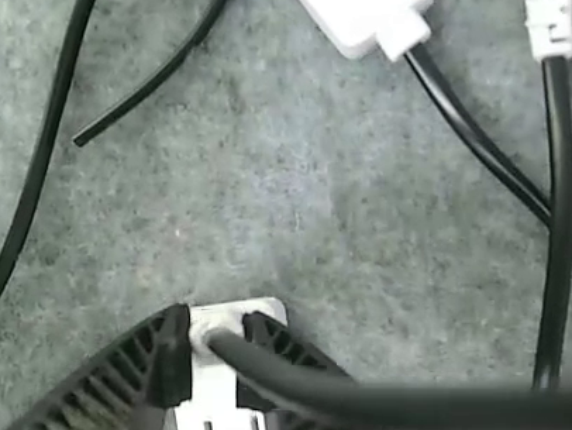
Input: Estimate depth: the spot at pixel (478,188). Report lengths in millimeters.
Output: It's 176 mm away.
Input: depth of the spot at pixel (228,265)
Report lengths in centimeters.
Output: About 18.3 cm from the camera.
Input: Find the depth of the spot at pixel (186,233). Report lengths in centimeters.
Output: About 18.3 cm.
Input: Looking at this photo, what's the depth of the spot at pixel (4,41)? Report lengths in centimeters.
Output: The spot at pixel (4,41) sits about 18.5 cm away.
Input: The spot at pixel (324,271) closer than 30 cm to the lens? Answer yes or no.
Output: yes
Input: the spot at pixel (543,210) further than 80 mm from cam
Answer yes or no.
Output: yes
